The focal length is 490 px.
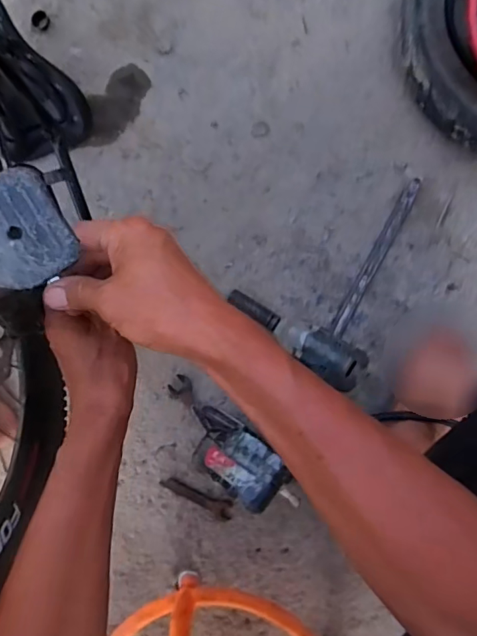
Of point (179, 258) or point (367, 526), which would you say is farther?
point (179, 258)

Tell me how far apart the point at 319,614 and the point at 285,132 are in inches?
26.68

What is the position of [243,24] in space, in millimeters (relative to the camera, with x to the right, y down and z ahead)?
(7, -422, 701)

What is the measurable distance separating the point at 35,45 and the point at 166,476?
67.2 cm

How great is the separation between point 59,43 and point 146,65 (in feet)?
0.457

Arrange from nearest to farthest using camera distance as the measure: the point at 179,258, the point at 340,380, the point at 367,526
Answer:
the point at 367,526
the point at 179,258
the point at 340,380

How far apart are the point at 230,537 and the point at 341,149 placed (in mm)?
569

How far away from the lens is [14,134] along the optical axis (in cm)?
69.6

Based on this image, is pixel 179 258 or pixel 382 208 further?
pixel 382 208

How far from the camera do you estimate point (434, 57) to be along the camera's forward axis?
593 mm

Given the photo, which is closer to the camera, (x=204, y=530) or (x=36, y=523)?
(x=36, y=523)

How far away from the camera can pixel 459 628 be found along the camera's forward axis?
0.821 ft

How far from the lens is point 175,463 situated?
27.65 inches

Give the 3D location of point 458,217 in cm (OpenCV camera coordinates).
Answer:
(30.3, -13.8, 67.0)

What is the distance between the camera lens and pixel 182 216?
716 millimetres

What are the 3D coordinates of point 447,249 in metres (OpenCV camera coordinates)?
(0.289, -0.094, 0.672)

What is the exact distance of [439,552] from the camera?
253 mm

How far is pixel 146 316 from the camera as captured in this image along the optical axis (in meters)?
0.313

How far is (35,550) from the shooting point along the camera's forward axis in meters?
0.337

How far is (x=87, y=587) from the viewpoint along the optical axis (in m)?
0.347

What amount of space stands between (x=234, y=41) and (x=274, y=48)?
59 millimetres

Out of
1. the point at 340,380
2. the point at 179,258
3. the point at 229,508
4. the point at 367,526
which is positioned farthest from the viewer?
the point at 229,508

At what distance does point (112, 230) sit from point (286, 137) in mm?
445
